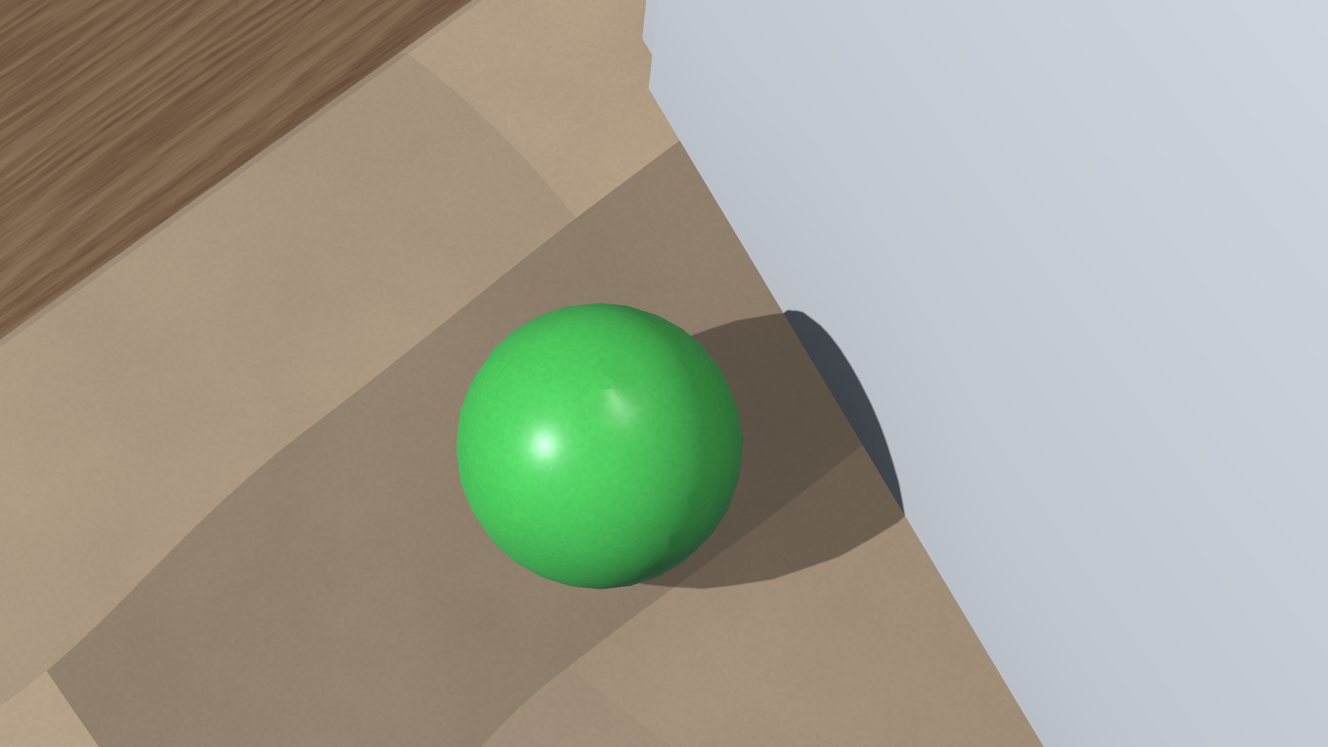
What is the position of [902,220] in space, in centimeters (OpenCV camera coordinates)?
(3.4, -2.2, 56.0)

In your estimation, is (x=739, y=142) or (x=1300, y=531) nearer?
(x=1300, y=531)

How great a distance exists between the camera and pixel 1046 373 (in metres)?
0.533

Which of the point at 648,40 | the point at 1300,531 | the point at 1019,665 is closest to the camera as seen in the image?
the point at 1300,531

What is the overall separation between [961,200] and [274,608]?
134 mm

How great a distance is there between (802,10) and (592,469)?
73 mm

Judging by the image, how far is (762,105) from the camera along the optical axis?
1.959 ft

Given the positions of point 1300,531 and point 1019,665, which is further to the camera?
point 1019,665

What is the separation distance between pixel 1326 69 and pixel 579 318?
7.42 inches

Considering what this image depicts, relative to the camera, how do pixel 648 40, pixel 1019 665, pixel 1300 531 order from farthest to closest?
pixel 648 40 → pixel 1019 665 → pixel 1300 531

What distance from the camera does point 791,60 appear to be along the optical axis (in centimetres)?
57.6

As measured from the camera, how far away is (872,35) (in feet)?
1.773

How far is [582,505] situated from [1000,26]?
0.114 m

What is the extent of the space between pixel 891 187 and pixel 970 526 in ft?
0.194

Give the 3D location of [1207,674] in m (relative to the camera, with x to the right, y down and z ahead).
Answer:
(0.072, 0.040, 0.525)

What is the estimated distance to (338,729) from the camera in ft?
1.954

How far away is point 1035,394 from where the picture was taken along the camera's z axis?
0.540 meters

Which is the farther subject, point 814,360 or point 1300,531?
point 814,360

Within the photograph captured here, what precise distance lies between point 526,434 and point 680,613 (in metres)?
0.047

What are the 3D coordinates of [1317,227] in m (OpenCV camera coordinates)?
(0.072, -0.016, 0.436)

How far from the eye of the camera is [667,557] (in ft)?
1.922

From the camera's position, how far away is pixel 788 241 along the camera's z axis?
613mm

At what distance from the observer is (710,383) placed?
585 mm
